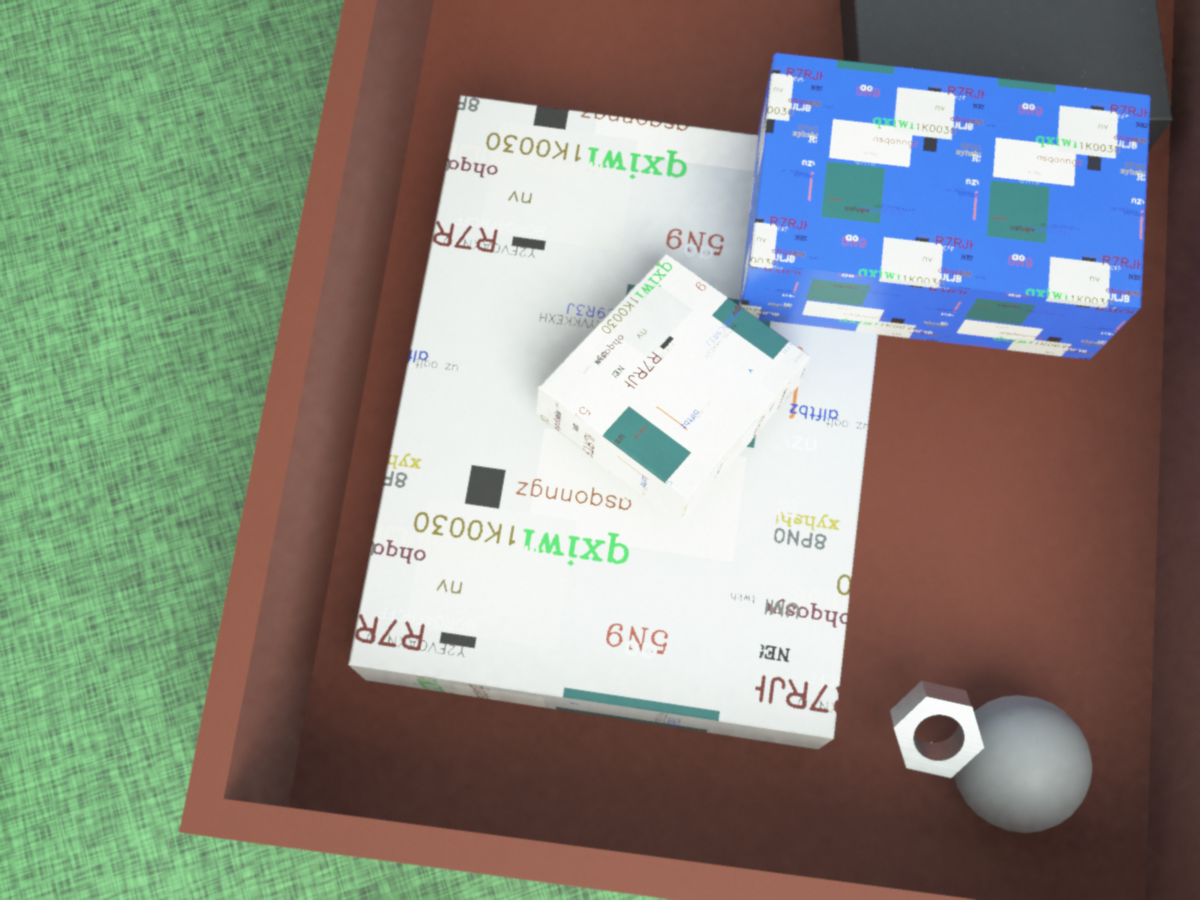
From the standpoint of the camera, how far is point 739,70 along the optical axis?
0.778 metres

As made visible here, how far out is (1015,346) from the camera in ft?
2.228

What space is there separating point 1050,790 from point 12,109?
23.08 inches

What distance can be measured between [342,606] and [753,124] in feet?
1.013

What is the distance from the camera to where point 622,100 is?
30.47 inches

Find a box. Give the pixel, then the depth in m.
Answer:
(545, 524), 0.663 m

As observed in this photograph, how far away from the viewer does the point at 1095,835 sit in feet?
2.215

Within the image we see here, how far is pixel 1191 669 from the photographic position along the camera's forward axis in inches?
25.45

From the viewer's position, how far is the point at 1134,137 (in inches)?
25.07

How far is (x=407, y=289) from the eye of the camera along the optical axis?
747 mm

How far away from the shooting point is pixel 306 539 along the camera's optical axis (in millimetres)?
650

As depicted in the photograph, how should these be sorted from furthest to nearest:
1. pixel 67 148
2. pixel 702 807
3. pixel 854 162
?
pixel 67 148 > pixel 702 807 > pixel 854 162

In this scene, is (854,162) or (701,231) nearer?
(854,162)

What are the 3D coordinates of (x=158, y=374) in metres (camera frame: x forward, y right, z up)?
(0.738, -0.210, 0.036)

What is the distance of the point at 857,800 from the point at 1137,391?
0.234 m

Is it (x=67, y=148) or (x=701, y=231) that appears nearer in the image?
(x=701, y=231)

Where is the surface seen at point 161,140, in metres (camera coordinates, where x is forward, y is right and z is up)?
(0.772, -0.218, 0.154)

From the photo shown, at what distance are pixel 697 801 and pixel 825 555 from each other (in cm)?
12.3
